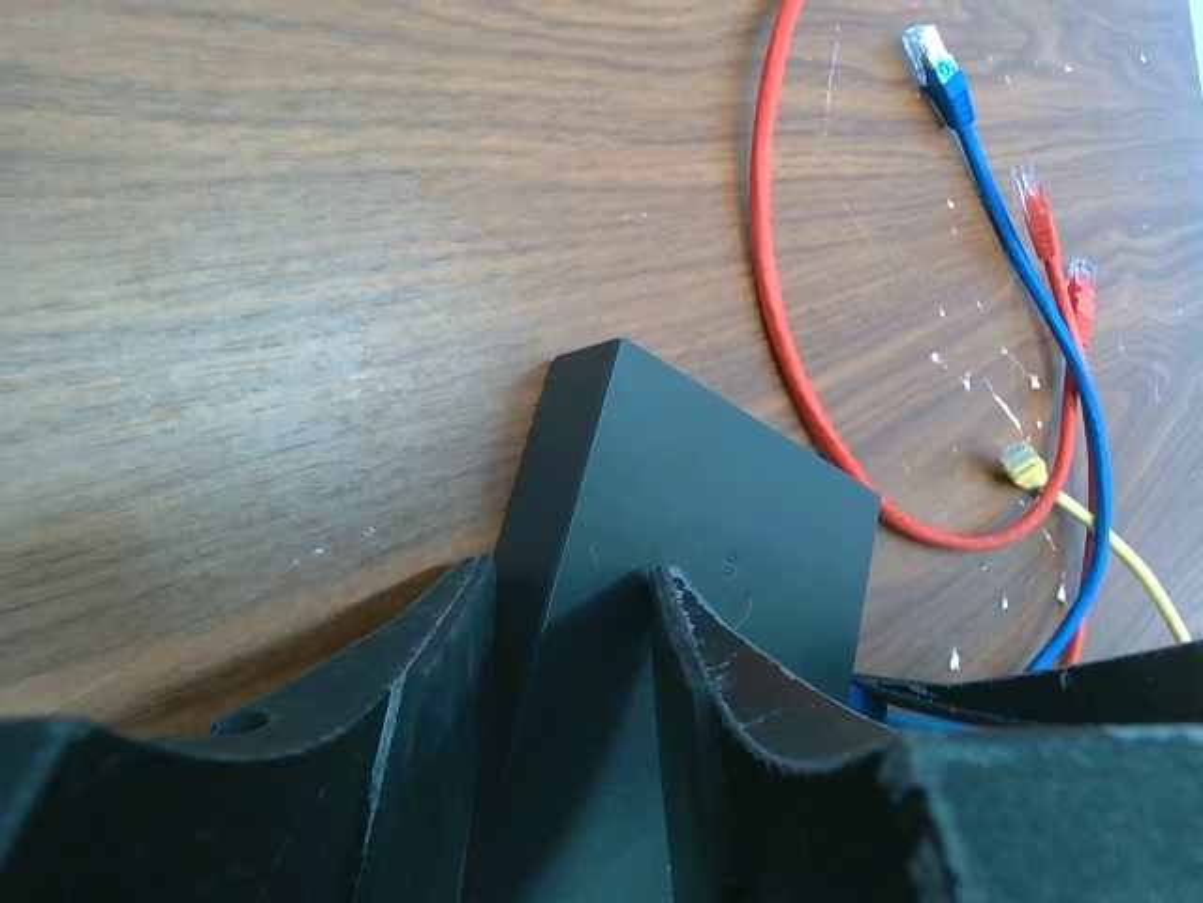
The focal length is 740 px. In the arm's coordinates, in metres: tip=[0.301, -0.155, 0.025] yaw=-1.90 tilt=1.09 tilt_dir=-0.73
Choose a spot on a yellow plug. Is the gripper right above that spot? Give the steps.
Yellow plug: at (1021, 459)
Spot straight below the gripper: (573, 578)
Error right in the picture ≈ 0.230 m
Error up in the picture ≈ 0.041 m
Picture right, in the arm's axes = (cos(yaw), sin(yaw)) = (cos(-1.90), sin(-1.90)) = (-0.323, -0.946)
Picture up, in the arm's axes = (-sin(yaw), cos(yaw)) = (0.946, -0.323)
Move = error right * picture right + error up * picture up = 0.230 * (-0.323, -0.946) + 0.041 * (0.946, -0.323) = (-0.036, -0.231) m
New position = tip + move = (0.301, -0.155) + (-0.036, -0.231) = (0.265, -0.386) m
Distance to move = sqrt((-0.036)^2 + (-0.231)^2) = 0.234 m
Lined up (within 0.02 m)? 0.234 >= 0.02, so no
